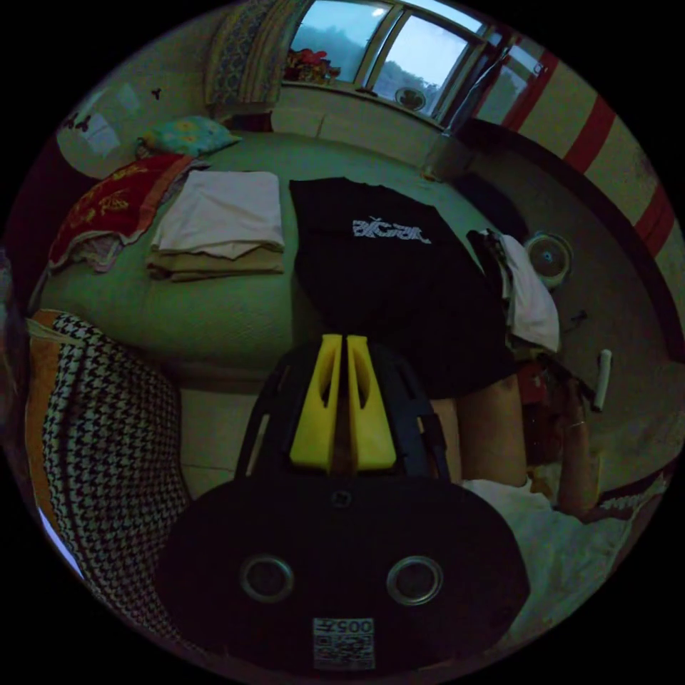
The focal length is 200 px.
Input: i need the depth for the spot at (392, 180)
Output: The spot at (392, 180) sits about 54.8 inches away.
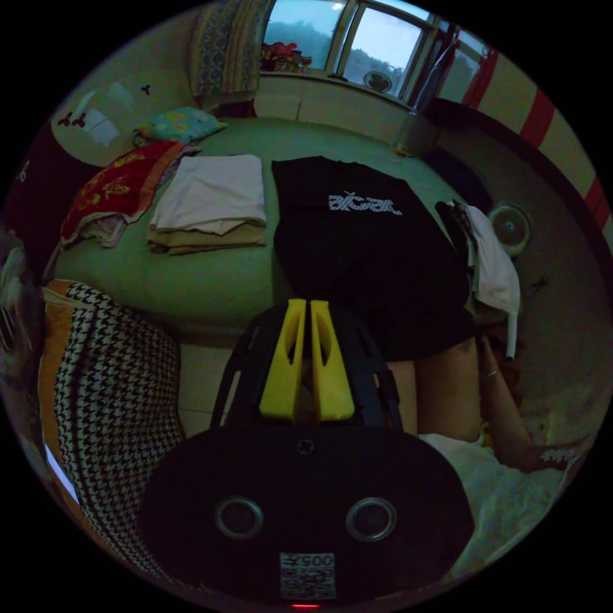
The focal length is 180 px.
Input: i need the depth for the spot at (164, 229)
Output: The spot at (164, 229) sits about 19.8 inches away.
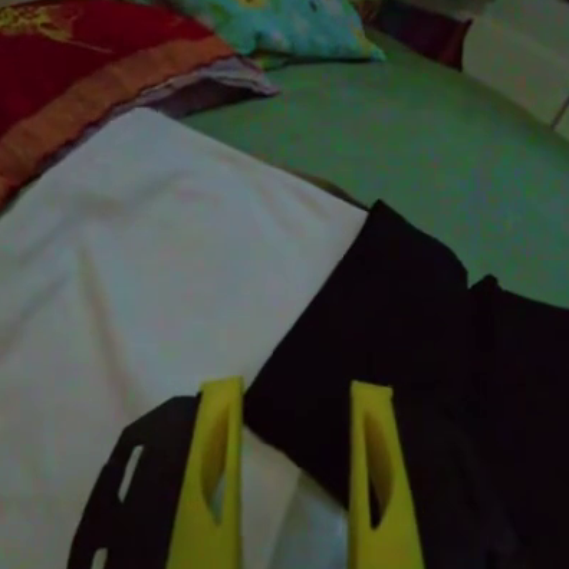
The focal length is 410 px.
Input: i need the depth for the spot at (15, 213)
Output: The spot at (15, 213) sits about 13.4 inches away.
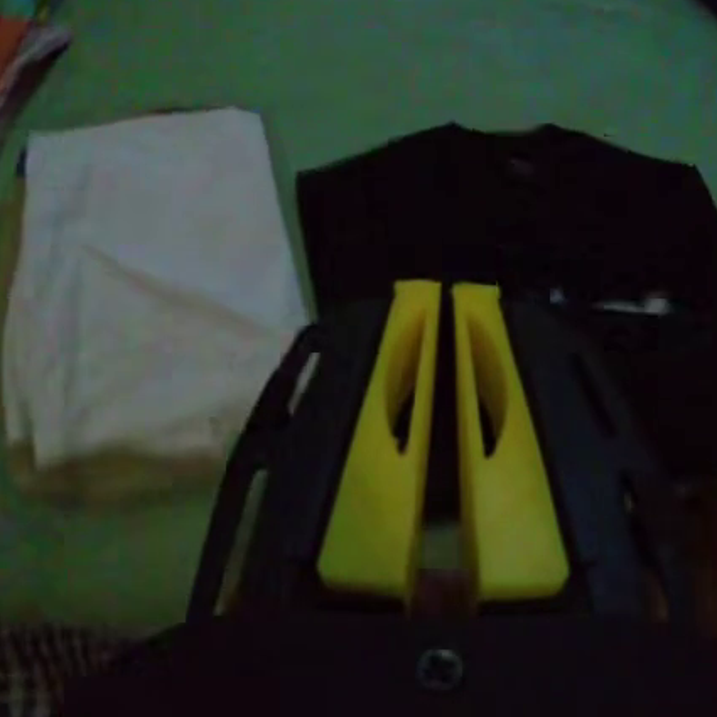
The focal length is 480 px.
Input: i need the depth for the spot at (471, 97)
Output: The spot at (471, 97) sits about 41.8 inches away.
